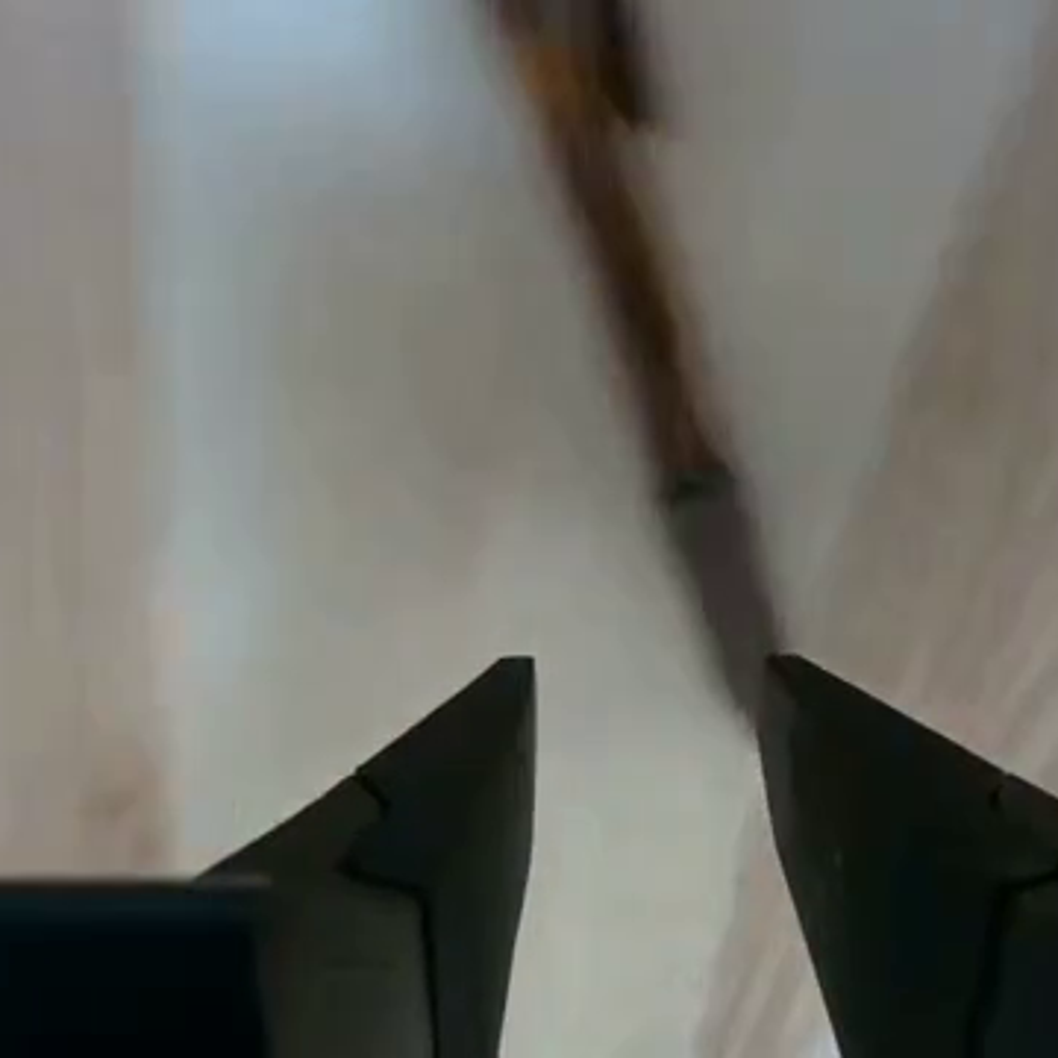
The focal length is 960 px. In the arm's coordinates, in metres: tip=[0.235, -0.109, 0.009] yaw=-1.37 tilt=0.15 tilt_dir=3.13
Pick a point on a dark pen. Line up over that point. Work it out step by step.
Dark pen: pixel (648, 383)
Going straight down, the gripper lands at: (647, 592)
Gap right in the image ≈ -0.001 m
Gap up in the image ≈ 0.031 m
Image right, in the arm's axes = (cos(yaw), sin(yaw)) = (cos(-1.37), sin(-1.37)) = (0.199, -0.980)
Image up, in the arm's axes = (-sin(yaw), cos(yaw)) = (0.980, 0.199)
Move = gap right × image right + gap up × image up = -0.001 × (0.199, -0.980) + 0.031 × (0.980, 0.199) = (0.030, 0.007) m
Goal = tip + move = (0.235, -0.109) + (0.030, 0.007) = (0.265, -0.102) m
Length of the move = √(0.030² + 0.007²) = 0.031 m
Lined up before moving (within 0.02 m)? 0.031 ≥ 0.02, so no
